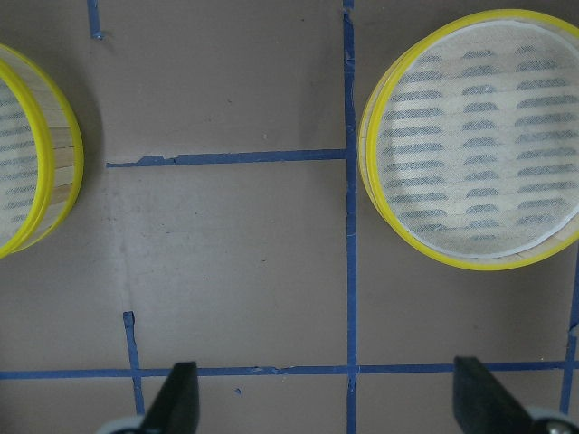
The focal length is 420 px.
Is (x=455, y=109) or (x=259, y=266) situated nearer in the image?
(x=455, y=109)

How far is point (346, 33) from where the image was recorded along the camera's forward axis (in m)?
0.397

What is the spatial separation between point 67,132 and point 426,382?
0.457 meters

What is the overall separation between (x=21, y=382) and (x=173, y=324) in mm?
200

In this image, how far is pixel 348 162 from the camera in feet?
1.388

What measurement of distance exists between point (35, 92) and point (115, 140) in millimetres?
79

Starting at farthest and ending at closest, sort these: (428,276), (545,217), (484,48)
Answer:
1. (428,276)
2. (545,217)
3. (484,48)

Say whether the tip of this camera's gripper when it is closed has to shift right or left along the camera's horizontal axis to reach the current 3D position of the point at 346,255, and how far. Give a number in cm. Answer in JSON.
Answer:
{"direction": "right", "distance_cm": 4.7}

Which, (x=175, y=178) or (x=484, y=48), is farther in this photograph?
(x=175, y=178)

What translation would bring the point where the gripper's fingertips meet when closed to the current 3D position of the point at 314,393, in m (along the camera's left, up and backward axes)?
(-0.014, -0.142, -0.316)

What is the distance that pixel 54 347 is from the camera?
1.561 ft

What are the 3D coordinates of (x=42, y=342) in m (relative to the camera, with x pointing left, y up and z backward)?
(0.282, -0.142, -0.475)

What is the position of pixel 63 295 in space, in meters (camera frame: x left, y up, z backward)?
(0.250, -0.086, -0.462)

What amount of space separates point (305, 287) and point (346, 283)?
0.044 meters

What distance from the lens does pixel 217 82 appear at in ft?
1.346

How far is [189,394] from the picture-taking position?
0.134m

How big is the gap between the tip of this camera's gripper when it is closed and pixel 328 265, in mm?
286

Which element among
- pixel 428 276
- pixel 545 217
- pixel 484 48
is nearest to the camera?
pixel 484 48

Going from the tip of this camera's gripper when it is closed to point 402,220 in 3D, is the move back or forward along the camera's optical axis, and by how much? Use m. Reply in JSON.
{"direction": "forward", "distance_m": 0.242}

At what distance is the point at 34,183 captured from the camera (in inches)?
16.03

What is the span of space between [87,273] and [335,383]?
29.9 cm

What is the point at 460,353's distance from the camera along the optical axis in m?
0.460

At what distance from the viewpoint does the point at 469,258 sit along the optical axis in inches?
15.50

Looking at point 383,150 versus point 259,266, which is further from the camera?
point 259,266

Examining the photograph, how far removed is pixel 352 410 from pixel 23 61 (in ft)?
1.621

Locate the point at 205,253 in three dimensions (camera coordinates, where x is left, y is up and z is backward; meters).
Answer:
(0.091, -0.039, -0.447)

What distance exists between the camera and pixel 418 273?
0.444m
